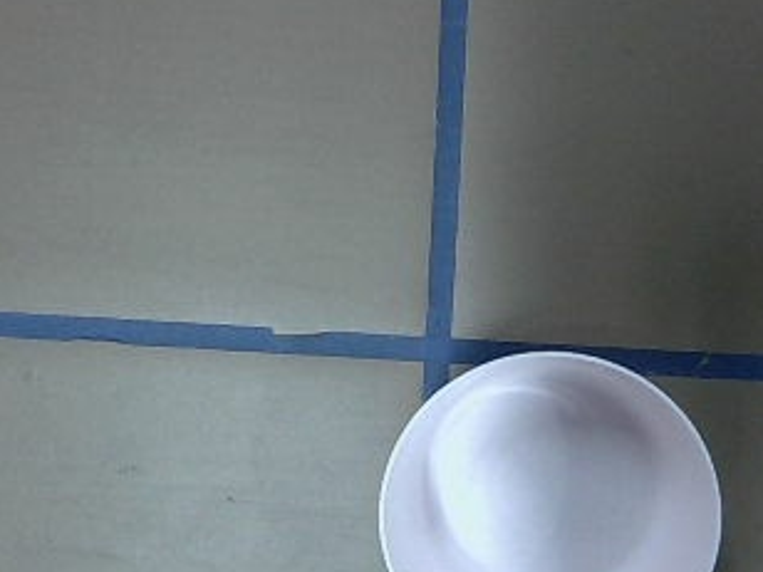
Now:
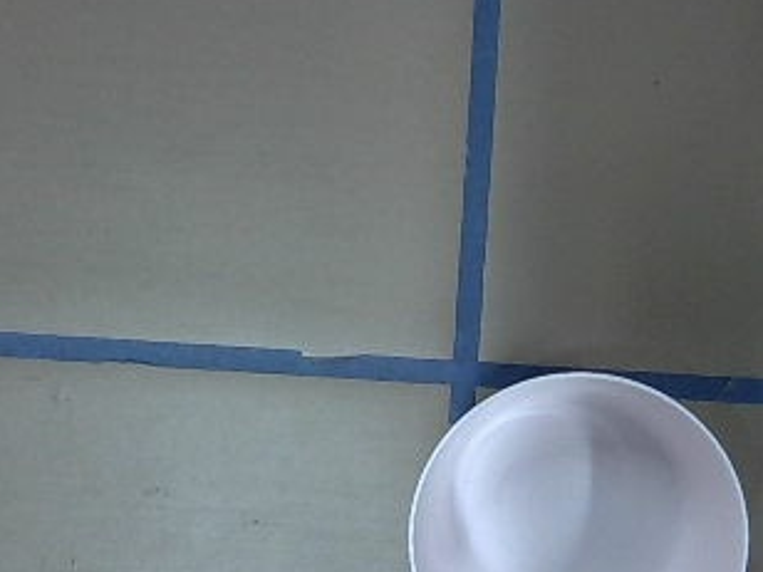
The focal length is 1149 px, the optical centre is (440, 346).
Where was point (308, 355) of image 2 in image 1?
[279, 332]
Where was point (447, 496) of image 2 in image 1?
[420, 474]
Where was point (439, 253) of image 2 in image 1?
[411, 229]
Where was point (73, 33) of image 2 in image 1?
[34, 6]
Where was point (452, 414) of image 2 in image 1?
[424, 392]
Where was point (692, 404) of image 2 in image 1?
[665, 381]
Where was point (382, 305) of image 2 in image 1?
[354, 282]
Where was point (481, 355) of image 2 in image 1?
[454, 332]
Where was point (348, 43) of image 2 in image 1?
[315, 13]
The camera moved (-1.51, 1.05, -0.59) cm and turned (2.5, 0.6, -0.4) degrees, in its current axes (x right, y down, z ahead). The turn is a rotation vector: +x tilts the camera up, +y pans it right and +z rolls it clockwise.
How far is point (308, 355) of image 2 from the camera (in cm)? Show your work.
Same point in image 1: (279, 332)
Lens distortion: small
With the camera's turn undone = (279, 332) rotated by (-2.5, -0.6, 0.4) degrees = (267, 381)
Disparity in x = 267 - 308 = -41 px
Pixels from centre = 267 - 440 = -173 px
Depth = (focal length * move right - pixels from centre * move ahead) / disparity = (1149 * (-1.51) - (-173) * (-0.59)) / (-41) = (-1734.99 - 102.07) / (-41) = -1837.06 / (-41) = 44.8 cm
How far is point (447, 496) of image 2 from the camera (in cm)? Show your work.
Same point in image 1: (420, 474)
Lens distortion: small
With the camera's turn undone = (420, 474) rotated by (-2.5, -0.6, 0.4) degrees = (407, 525)
Disparity in x = 407 - 447 = -40 px
Pixels from centre = 407 - 440 = -33 px
Depth = (focal length * move right - pixels from centre * move ahead) / disparity = (1149 * (-1.51) - (-33) * (-0.59)) / (-40) = (-1734.99 - 19.47) / (-40) = -1754.46 / (-40) = 43.9 cm
